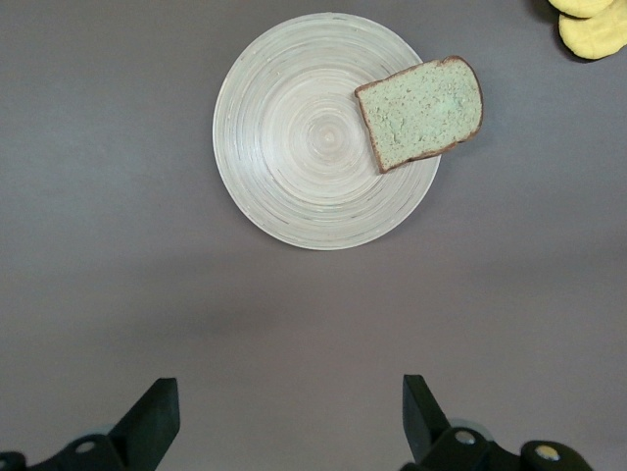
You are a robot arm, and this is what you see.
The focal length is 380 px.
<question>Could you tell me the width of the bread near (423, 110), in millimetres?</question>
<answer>142 millimetres</answer>
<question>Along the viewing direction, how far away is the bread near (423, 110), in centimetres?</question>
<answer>About 47.7 centimetres.</answer>
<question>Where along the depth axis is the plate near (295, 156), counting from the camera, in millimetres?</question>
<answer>Depth: 529 millimetres.</answer>
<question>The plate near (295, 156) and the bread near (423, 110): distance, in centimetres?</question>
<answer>Looks like 17.9 centimetres.</answer>
